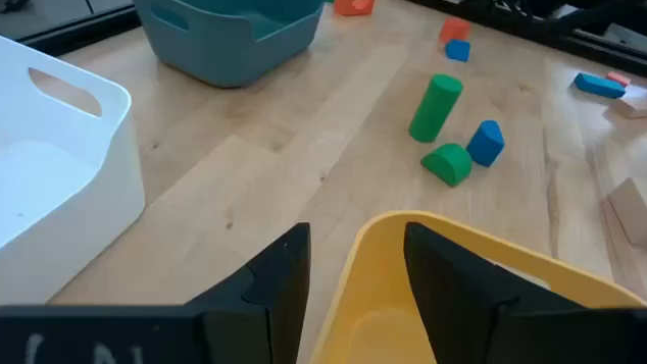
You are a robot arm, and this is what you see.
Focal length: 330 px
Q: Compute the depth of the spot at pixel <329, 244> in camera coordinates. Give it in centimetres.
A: about 22.7 cm
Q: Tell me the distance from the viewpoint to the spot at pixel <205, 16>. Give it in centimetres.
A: about 26.8 cm
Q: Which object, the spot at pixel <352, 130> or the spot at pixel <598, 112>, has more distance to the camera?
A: the spot at pixel <598, 112>
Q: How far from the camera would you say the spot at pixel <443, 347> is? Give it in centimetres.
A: about 7.8 cm
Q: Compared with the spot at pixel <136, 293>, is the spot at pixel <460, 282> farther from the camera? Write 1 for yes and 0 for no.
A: 0
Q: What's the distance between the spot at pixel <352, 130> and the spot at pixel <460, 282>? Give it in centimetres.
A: about 26.5 cm
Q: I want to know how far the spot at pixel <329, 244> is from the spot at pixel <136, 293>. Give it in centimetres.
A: about 11.9 cm
